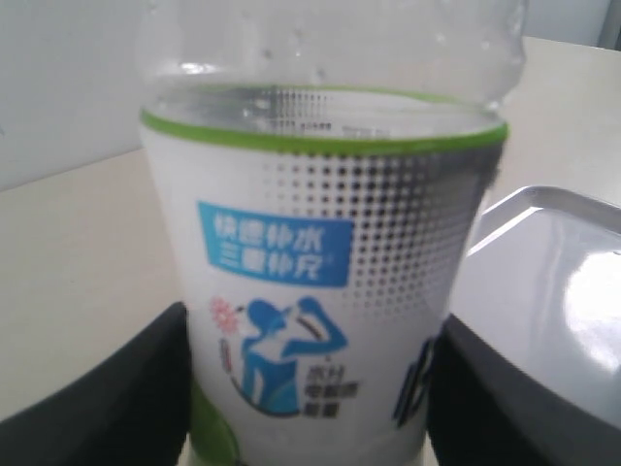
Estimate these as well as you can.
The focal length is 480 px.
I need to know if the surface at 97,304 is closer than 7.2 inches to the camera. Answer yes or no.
No.
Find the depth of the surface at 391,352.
3.2 inches.
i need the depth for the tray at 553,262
11.3 inches.
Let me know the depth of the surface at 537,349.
9.0 inches.
